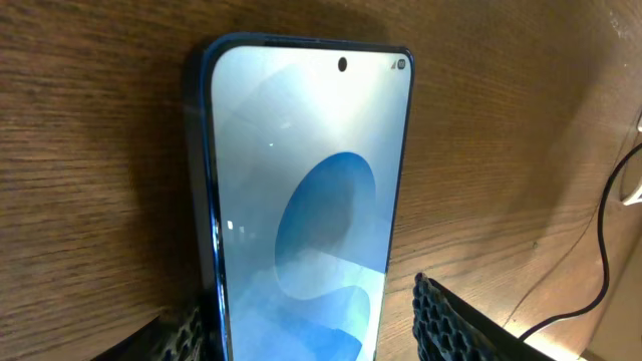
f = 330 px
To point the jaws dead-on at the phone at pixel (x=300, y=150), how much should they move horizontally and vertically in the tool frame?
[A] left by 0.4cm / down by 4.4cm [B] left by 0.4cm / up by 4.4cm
[B] left by 0.4cm / up by 4.4cm
